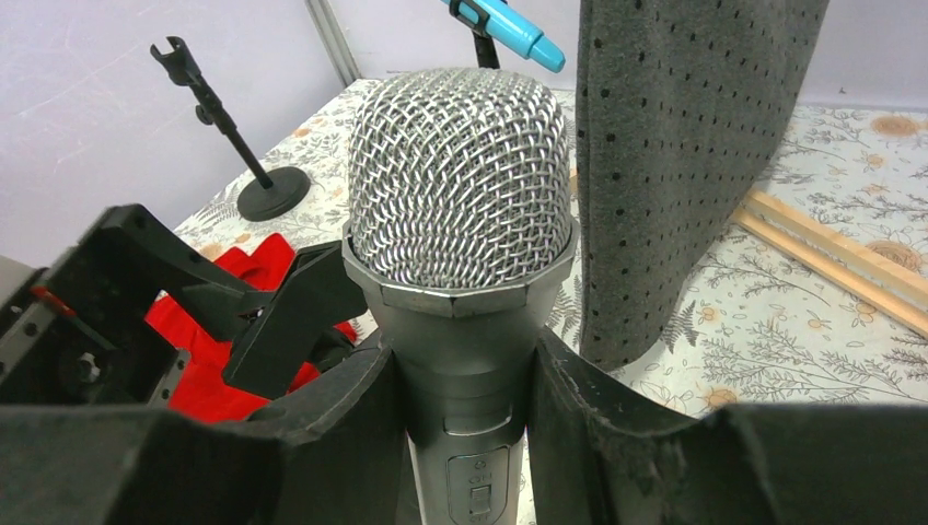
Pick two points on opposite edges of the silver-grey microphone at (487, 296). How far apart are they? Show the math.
Actual span ~ 3.8 cm
Edges: (366, 296), (554, 296)
Span in pixels = 554 - 366 = 188 px
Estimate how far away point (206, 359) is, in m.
0.480
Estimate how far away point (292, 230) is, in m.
0.646
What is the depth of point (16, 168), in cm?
59.3
